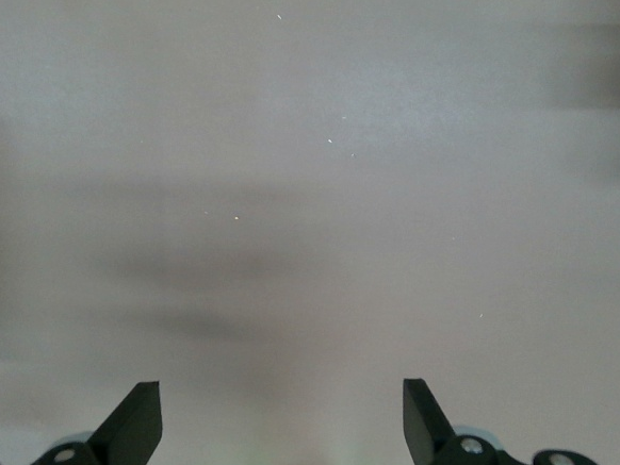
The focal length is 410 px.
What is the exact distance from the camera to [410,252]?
0.600 metres

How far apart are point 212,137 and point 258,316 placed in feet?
0.899

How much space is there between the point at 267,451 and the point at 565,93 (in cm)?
70.4

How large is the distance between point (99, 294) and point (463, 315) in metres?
0.561

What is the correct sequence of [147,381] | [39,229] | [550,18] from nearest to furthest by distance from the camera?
1. [550,18]
2. [39,229]
3. [147,381]

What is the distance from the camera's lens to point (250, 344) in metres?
0.644

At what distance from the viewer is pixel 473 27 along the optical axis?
0.532 m

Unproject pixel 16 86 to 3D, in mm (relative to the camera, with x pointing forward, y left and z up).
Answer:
(576, 413, 205)

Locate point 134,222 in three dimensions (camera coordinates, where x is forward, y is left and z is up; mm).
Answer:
(611, 260, 14)

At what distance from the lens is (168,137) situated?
1.908 ft

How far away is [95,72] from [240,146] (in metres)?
0.223

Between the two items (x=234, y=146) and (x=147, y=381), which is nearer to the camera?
(x=234, y=146)

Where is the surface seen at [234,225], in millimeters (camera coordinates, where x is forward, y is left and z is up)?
(604, 110, 11)

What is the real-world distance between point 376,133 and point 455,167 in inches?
4.70

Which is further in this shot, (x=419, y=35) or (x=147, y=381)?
(x=147, y=381)

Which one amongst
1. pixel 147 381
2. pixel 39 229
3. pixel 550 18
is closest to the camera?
pixel 550 18

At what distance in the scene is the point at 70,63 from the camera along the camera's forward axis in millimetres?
566

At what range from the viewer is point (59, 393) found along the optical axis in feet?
2.236

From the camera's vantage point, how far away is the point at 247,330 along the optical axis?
0.639 m

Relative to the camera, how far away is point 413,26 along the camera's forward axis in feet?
1.757

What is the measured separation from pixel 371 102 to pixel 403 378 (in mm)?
419

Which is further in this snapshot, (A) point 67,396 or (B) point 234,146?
(A) point 67,396

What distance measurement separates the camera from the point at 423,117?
1.835 feet
